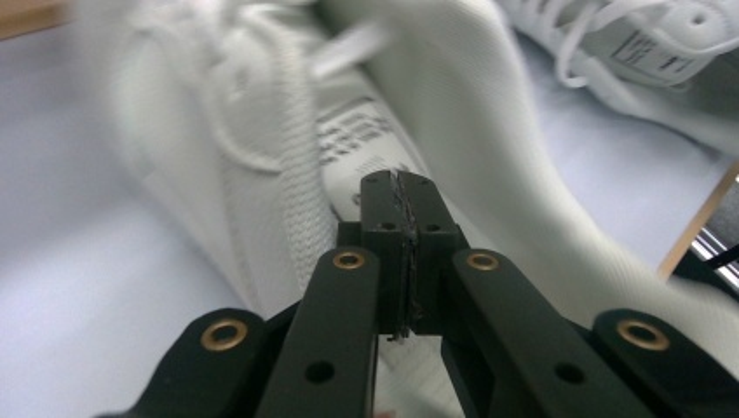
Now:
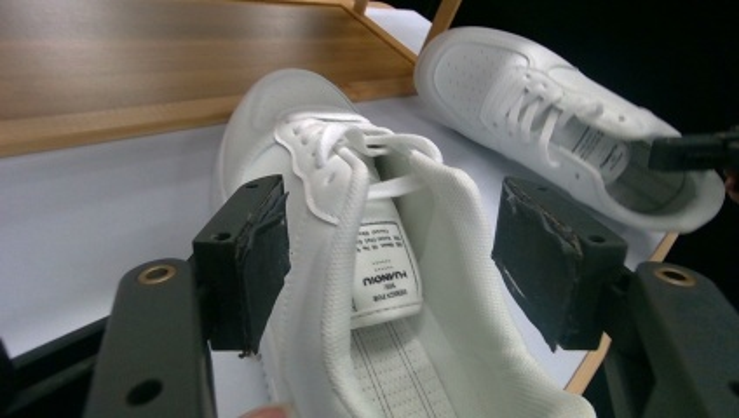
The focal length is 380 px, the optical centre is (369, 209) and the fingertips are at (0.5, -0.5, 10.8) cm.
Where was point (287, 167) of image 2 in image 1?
[168, 74]
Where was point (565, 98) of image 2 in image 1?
out of view
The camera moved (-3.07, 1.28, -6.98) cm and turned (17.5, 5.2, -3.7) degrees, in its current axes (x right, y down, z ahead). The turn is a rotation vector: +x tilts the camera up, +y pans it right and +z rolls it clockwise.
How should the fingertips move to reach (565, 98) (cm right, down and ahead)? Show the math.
Match in image 1: out of view, so can't triangulate
Depth by eye ≈ 30.6 cm
Right of the camera = (x - centre x) * depth / focal length = (565 - 369) * 30.6 / 380 = 15.8 cm
Down from the camera = (y - centre y) * depth / focal length = (98 - 209) * 30.6 / 380 = -8.9 cm
From the fingertips = (right, down, depth) - fingertips = (15.8, -8.9, 30.6) - (0.5, -0.5, 10.8) = (15.3, -8.4, 19.8) cm
If I closed now, would that point be between the fingertips? no
